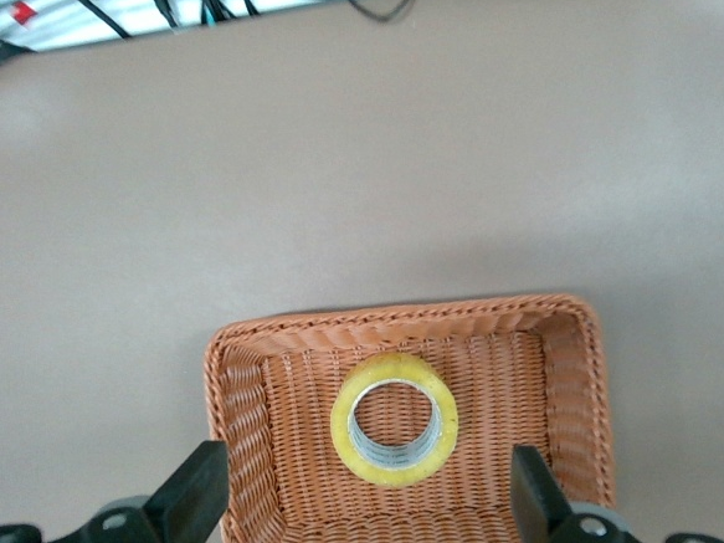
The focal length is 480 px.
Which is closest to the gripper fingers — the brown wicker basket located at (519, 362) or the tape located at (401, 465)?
tape

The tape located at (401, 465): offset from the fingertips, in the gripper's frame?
1.0 cm right, then 11.7 cm down, then 25.5 cm forward

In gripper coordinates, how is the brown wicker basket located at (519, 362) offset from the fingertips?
12.6 cm right, then 3.6 cm down, then 30.6 cm forward

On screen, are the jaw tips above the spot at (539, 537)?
yes

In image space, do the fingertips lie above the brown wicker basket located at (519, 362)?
no

